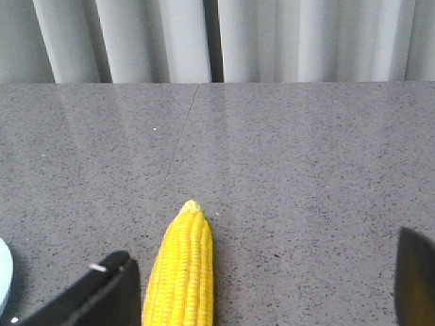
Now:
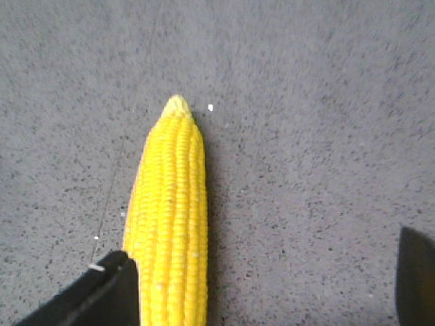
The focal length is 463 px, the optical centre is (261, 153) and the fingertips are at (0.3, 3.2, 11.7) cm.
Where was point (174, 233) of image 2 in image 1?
[188, 294]
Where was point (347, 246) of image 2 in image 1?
[331, 320]
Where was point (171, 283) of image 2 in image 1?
out of view
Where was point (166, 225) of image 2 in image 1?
[181, 287]
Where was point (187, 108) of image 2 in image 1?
[199, 209]
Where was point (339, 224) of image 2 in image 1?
[324, 303]
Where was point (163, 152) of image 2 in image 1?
[180, 236]
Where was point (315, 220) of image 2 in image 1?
[304, 300]
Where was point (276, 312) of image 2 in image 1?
out of view
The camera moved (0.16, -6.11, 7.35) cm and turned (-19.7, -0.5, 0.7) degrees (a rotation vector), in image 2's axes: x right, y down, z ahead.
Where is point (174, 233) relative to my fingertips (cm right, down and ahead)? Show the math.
Match in image 1: (188, 294)
Lens distortion: small
With the camera's turn undone = (188, 294) rotated by (19.7, 0.5, -0.7) degrees = (196, 131)
Parallax in y = 131 - 233 = -102 px
Pixels from centre = 131 - 153 = -22 px
Depth = (focal length × move down - pixels from centre × move ahead) / parallax = (463 × (-6.11) - (-22) × 7.35) / (-102) = (-2828.93 - (-161.7)) / (-102) = -2667.23 / (-102) = 26.1 cm
Right of the camera = (x - centre x) × depth / focal length = (174 - 261) × 26.1 / 463 = -4.9 cm
Down from the camera = (y - centre y) × depth / focal length = (233 - 153) × 26.1 / 463 = 4.5 cm
Offset = (right, down, depth) - fingertips = (-4.9, 4.5, 26.1) - (0.3, 3.2, 11.7) = (-5.2, 1.3, 14.4) cm
Is that point where the fingertips would close? no
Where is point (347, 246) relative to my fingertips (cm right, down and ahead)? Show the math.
Match in image 1: (331, 320)
Lens distortion: small
With the camera's turn undone = (331, 320) rotated by (19.7, 0.5, -0.7) degrees = (332, 153)
Parallax in y = 153 - 246 = -93 px
Pixels from centre = 153 - 153 = 0 px
Depth = (focal length × move down - pixels from centre × move ahead) / parallax = (463 × (-6.11) - 0 × 7.35) / (-93) = (-2828.93 - 0) / (-93) = -2828.93 / (-93) = 30.4 cm
Right of the camera = (x - centre x) × depth / focal length = (347 - 261) × 30.4 / 463 = 5.6 cm
Down from the camera = (y - centre y) × depth / focal length = (246 - 153) × 30.4 / 463 = 6.1 cm
Offset = (right, down, depth) - fingertips = (5.6, 6.1, 30.4) - (0.3, 3.2, 11.7) = (5.3, 2.9, 18.7) cm
Is that point where the fingertips would close? no
